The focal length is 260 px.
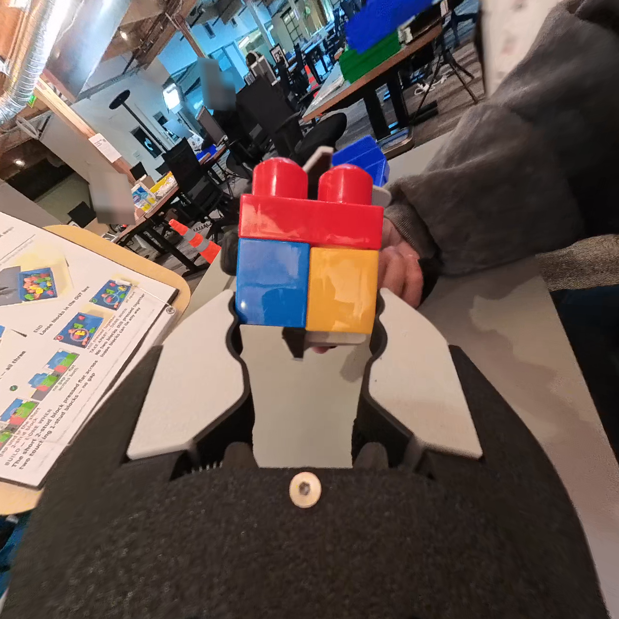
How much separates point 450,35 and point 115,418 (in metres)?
5.040

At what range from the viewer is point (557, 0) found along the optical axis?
658mm

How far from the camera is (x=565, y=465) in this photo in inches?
7.16

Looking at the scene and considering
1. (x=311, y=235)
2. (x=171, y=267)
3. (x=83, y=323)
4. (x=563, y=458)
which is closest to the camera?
(x=311, y=235)

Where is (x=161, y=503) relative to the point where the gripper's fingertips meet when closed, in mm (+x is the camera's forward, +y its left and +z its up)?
(-96, 26, -45)

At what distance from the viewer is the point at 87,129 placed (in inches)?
182.19

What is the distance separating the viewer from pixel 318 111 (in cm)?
148.9

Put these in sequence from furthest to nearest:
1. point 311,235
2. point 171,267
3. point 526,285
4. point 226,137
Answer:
point 171,267 > point 226,137 > point 526,285 > point 311,235

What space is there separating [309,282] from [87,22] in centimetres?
597.3

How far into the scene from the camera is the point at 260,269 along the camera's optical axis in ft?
0.373

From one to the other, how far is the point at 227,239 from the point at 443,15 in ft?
5.515

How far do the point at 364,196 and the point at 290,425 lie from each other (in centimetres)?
28.3

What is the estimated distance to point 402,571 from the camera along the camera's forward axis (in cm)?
4.0

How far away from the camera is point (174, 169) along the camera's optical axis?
2.553 meters

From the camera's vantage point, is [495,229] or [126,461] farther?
[495,229]

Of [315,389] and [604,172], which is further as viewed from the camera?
[315,389]

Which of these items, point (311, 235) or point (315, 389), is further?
point (315, 389)

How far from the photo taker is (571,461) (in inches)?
7.17

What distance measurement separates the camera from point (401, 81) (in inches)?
116.60

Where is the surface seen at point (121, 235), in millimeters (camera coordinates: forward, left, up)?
(2809, 2031, 804)

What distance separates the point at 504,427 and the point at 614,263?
1.283m

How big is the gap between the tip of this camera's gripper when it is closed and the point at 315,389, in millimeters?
220

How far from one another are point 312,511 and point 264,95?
2.688 metres

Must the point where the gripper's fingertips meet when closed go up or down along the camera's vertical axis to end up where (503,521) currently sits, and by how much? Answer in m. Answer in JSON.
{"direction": "down", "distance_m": 0.049}

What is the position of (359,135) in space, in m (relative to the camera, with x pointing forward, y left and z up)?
(2.999, -0.575, 2.012)

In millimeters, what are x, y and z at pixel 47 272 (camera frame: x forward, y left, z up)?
(368, 371, 52)

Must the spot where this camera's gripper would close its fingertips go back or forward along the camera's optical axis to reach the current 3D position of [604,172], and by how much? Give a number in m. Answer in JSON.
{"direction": "forward", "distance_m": 0.071}
